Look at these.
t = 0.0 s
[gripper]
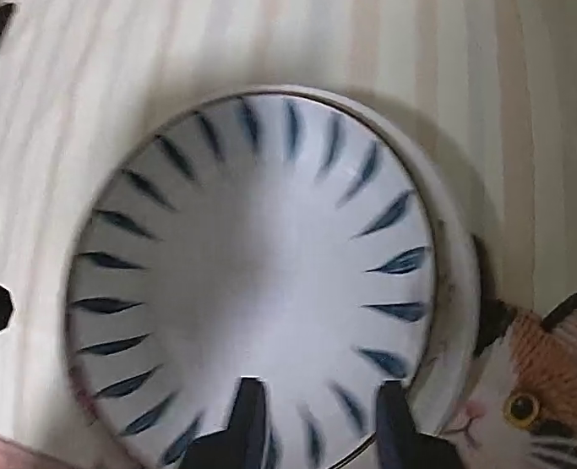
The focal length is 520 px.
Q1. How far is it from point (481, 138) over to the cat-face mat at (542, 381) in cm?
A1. 12.5

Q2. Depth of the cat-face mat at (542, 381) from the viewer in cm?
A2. 21.5

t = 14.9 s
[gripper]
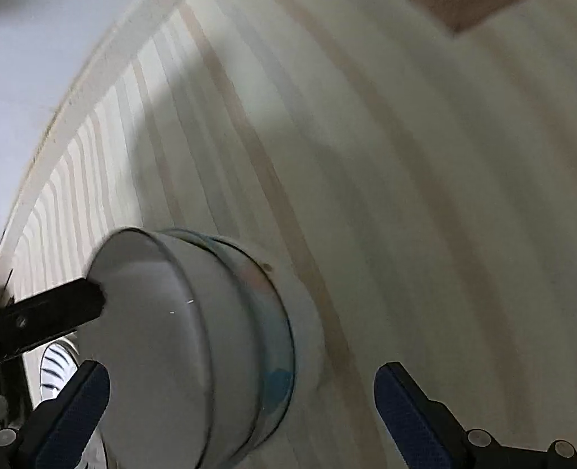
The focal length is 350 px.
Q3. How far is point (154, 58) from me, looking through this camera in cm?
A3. 30.6

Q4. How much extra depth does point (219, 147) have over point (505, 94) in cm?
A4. 9.7

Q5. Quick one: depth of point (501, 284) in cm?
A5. 15.0

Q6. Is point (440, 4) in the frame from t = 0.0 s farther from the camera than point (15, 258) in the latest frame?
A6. no

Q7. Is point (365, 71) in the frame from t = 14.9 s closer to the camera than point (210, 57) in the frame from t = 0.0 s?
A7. yes

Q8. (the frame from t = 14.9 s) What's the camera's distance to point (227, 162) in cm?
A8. 24.4

